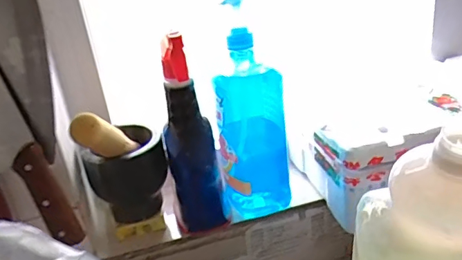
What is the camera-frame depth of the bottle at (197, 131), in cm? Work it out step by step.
Edges: (170, 32), (204, 231)
True size across the view ~ 25.2 cm
Apparent size = sqrt((204 - 170)**2 + (231 - 32)**2) = 202 px
Focal length ~ 470 px
Distance = focal length * true size / apparent size = 470 * 25.2 / 202 = 58.6 cm
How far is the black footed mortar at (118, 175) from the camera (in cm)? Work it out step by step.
Edges: (123, 125), (123, 223)
True size across the view ~ 13.1 cm
Apparent size = 223 - 125 = 98 px
Distance = focal length * true size / apparent size = 470 * 13.1 / 98 = 62.8 cm
